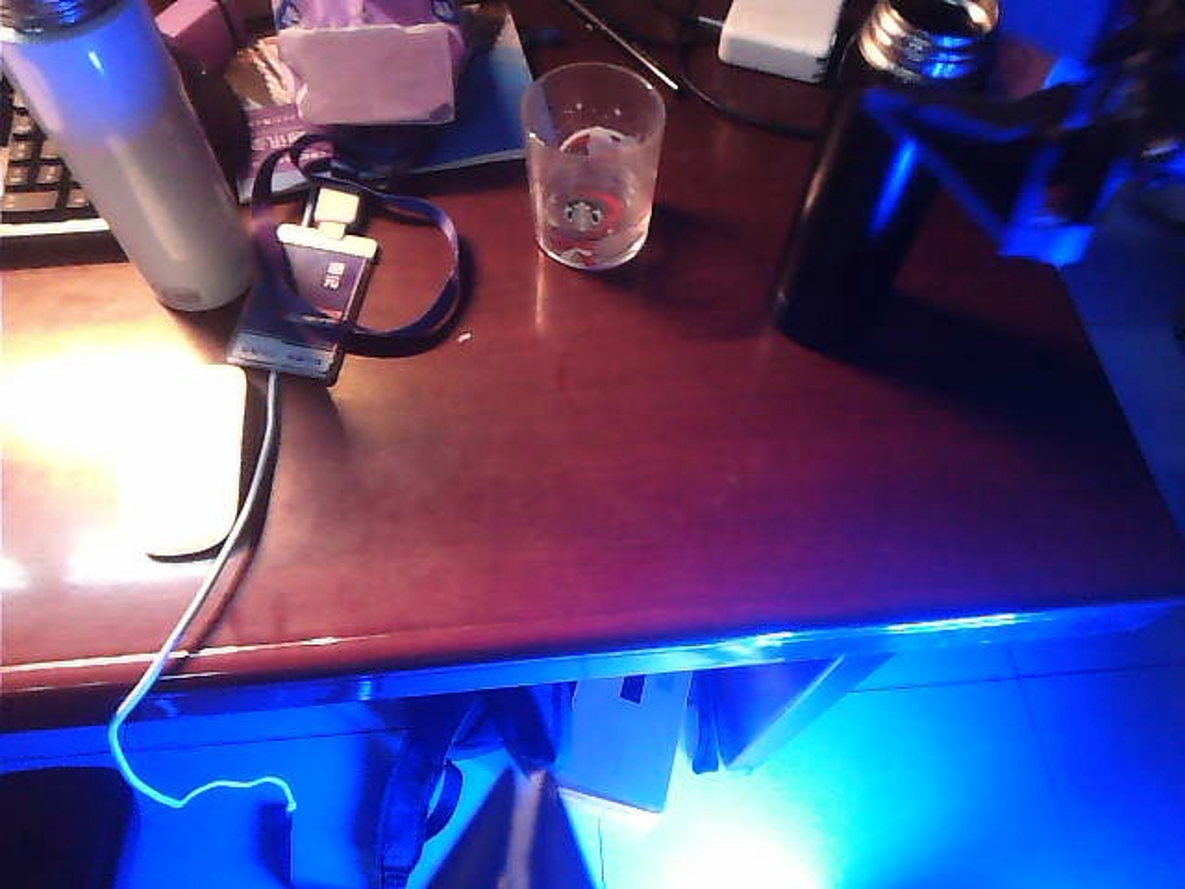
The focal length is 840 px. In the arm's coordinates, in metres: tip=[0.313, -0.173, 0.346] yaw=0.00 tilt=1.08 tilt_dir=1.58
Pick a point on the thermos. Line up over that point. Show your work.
Thermos: pixel (856, 176)
Spot straight below the gripper: below the picture
Error right in the picture ≈ 0.119 m
Error up in the picture ≈ 0.307 m
Picture right, in the arm's axes = (cos(yaw), sin(yaw)) = (cos(0.00), sin(0.00)) = (1.000, 0.000)
Picture up, in the arm's axes = (-sin(yaw), cos(yaw)) = (0.000, 1.000)
Move = error right × picture right + error up × picture up = 0.119 × (1.000, 0.000) + 0.307 × (0.000, 1.000) = (0.119, 0.307) m
Target = tip + move = (0.313, -0.173) + (0.119, 0.307) = (0.432, 0.134) m
Length of the move = √(0.119² + 0.307²) = 0.329 m
Lined up before the move (within 0.02 m)? 0.329 ≥ 0.02, so no
